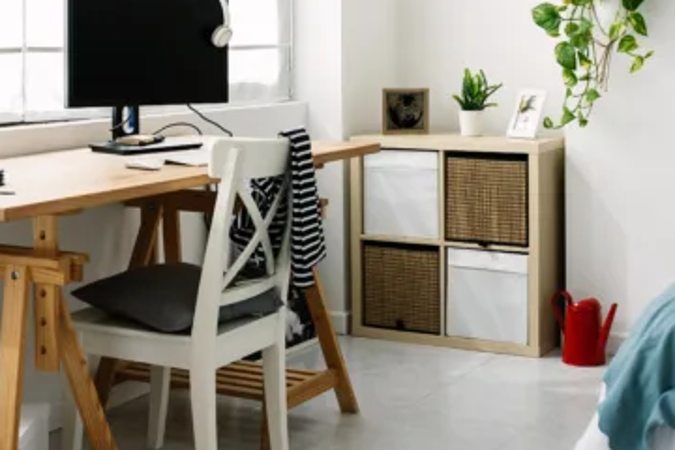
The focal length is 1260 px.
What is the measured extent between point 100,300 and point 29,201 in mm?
645

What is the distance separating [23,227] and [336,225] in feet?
5.20

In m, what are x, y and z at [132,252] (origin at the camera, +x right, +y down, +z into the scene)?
(-0.63, 0.08, 3.93)

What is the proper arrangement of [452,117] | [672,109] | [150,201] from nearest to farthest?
[150,201], [672,109], [452,117]

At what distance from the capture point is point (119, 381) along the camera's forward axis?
394 cm

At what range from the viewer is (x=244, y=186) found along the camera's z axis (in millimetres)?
3147

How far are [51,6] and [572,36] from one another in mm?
1785

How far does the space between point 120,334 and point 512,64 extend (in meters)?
2.38

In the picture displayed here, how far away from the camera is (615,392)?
2.65 metres

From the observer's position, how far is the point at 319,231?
3.37 meters

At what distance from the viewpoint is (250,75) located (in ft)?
15.5

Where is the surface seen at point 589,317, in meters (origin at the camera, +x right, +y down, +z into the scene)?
(0.88, 0.32, 4.39)

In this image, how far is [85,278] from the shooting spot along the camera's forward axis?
12.6 ft

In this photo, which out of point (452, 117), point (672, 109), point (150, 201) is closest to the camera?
point (150, 201)

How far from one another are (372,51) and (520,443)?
1996 mm

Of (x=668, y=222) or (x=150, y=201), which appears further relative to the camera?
(x=668, y=222)

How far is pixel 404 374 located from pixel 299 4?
60.3 inches

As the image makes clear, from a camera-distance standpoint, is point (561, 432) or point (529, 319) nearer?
point (561, 432)

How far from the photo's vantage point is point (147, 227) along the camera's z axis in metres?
3.79

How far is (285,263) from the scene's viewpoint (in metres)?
3.38

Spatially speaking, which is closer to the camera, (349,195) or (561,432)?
(561,432)

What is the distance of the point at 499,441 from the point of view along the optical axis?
3.63m

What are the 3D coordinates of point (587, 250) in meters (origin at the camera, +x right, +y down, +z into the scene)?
(0.91, 0.09, 4.59)
